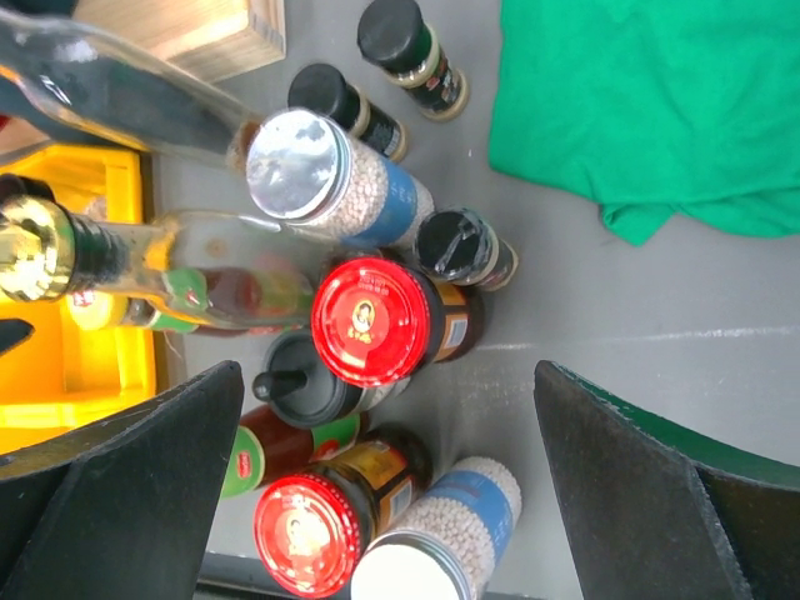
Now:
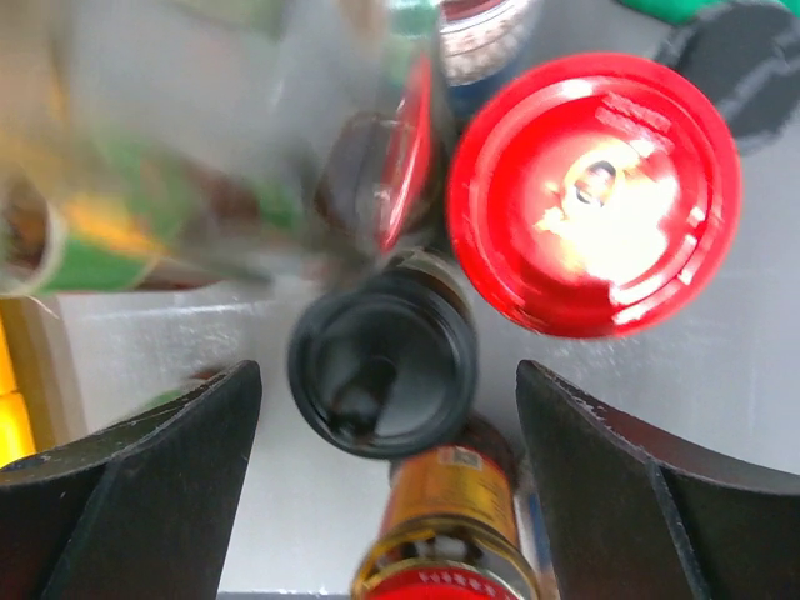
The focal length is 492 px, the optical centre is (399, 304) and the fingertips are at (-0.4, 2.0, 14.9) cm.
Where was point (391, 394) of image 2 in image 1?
[301, 389]
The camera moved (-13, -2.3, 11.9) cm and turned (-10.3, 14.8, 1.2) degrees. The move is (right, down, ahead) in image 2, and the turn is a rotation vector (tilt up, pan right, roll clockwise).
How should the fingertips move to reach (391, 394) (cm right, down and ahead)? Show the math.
Same point in image 1: (301, 389)
Lens distortion: small
With the camera's turn undone = (301, 389) rotated by (10.3, -14.8, -1.2) degrees = (162, 306)
Disparity in x = 162 − 391 = -229 px
Pixels from centre = 162 − 399 = -237 px
Depth = (focal length × move right − pixels from centre × move ahead) / disparity = (492 × (-13) − (-237) × 11.9) / (-229) = (-6396 − (-2820.3)) / (-229) = -3575.7 / (-229) = 15.6 cm
Right of the camera = (x − centre x) × depth / focal length = (391 − 399) × 15.6 / 492 = -0.3 cm
Down from the camera = (y − centre y) × depth / focal length = (394 − 304) × 15.6 / 492 = 2.9 cm
From the fingertips = (right, down, depth) − fingertips = (-0.3, 2.9, 15.6) − (-0.4, 2.0, 14.9) = (0.1, 0.9, 0.7) cm
Is that point where the fingertips would close? maybe
